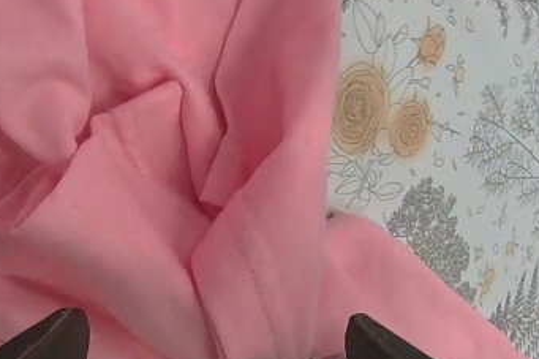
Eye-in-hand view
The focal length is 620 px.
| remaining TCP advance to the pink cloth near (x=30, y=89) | 1.9 inches |
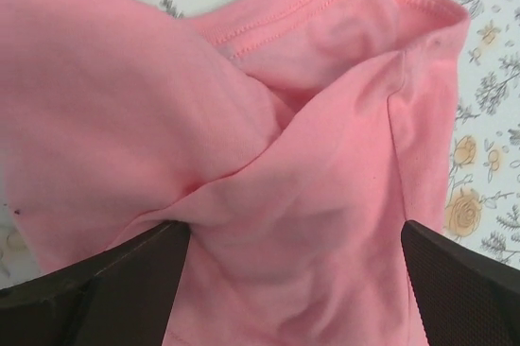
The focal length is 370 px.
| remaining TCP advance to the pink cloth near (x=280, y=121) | 1.5 inches |
